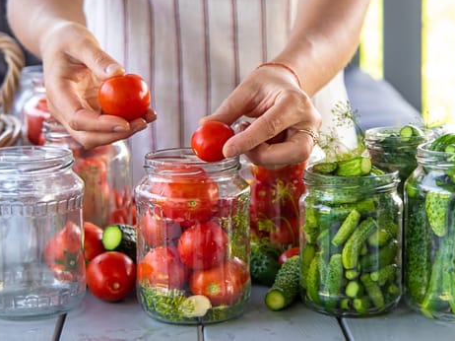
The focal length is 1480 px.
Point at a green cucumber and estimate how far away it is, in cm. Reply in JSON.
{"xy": [285, 285], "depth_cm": 140.6}
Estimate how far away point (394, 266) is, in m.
1.370
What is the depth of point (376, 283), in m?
1.364
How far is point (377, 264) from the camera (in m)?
1.356
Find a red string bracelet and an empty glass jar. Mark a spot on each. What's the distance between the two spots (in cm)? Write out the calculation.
Red string bracelet: pixel (284, 67), depth ≈ 151.5 cm
Empty glass jar: pixel (27, 233), depth ≈ 142.3 cm
Gap across the image ≈ 30.1 cm
Depth gap = 151.5 - 142.3 = 9.2 cm
Distance = sqrt(gap across the image^2 + depth gap^2) = sqrt(30.1^2 + 9.2^2) = 31.5 cm
